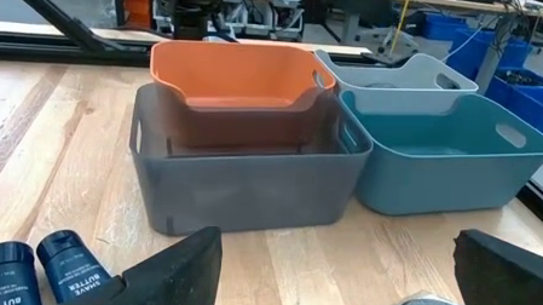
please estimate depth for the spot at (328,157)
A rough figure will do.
About 12 inches
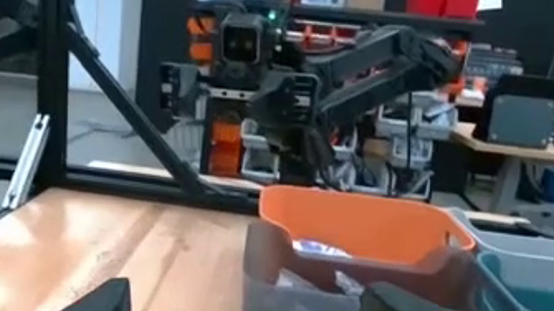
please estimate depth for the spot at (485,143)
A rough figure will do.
About 88 inches
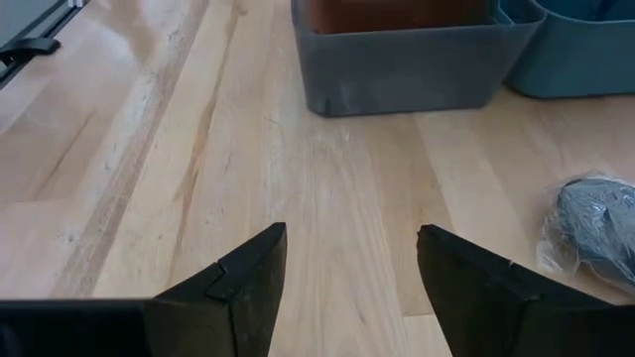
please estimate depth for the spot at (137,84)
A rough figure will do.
About 13 inches
